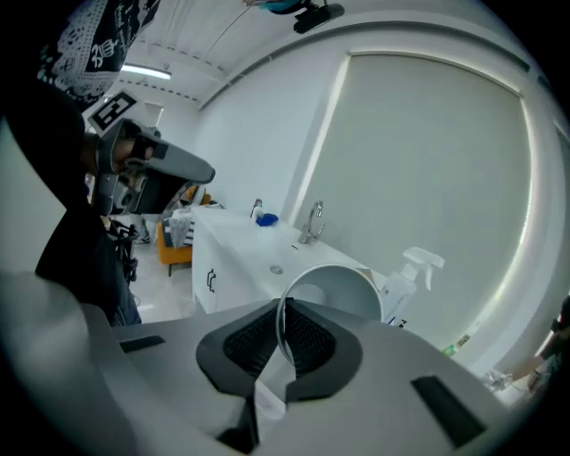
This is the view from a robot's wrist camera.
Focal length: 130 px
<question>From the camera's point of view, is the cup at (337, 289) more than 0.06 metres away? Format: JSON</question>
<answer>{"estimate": true}</answer>
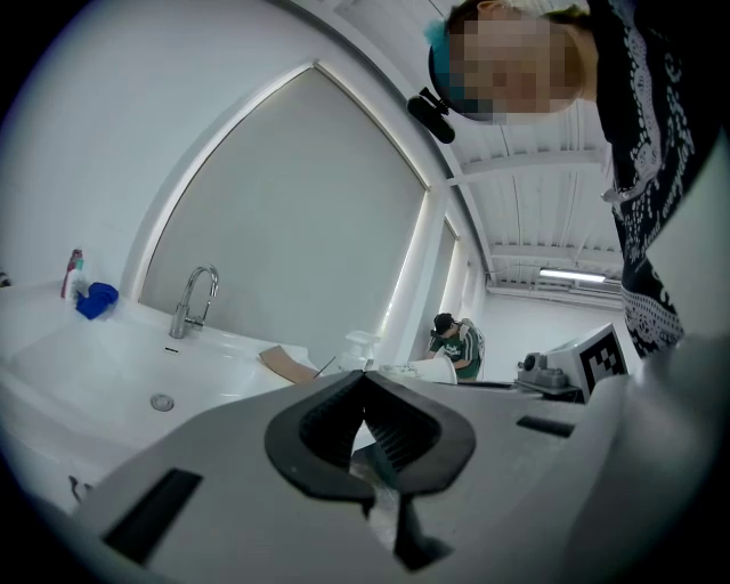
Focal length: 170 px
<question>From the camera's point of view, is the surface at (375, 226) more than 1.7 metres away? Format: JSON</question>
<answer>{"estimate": false}</answer>
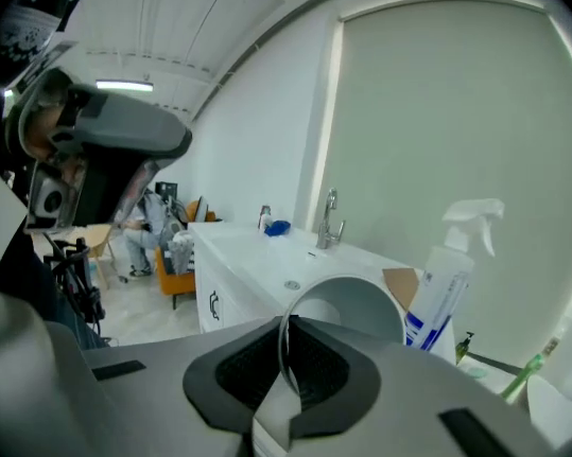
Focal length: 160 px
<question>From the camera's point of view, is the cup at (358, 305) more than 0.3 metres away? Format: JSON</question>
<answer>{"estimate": false}</answer>
